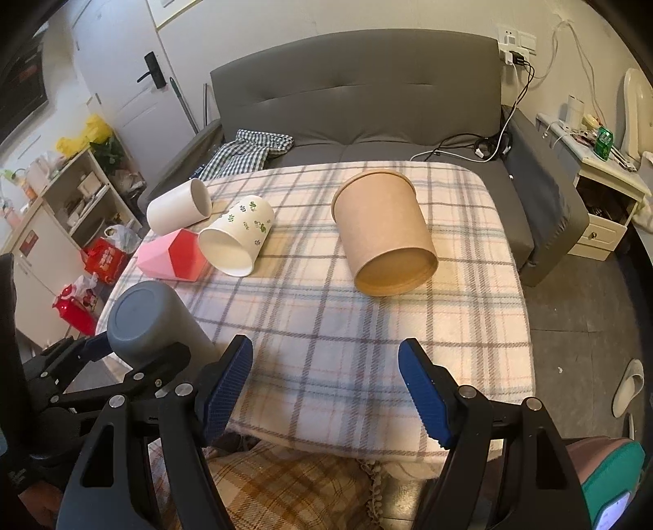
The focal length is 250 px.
| point 119,273 compared to point 165,350, nearer | point 165,350 |
| depth at point 306,410 | 18.1cm |
| distance from camera to point 455,197 | 29.5cm |
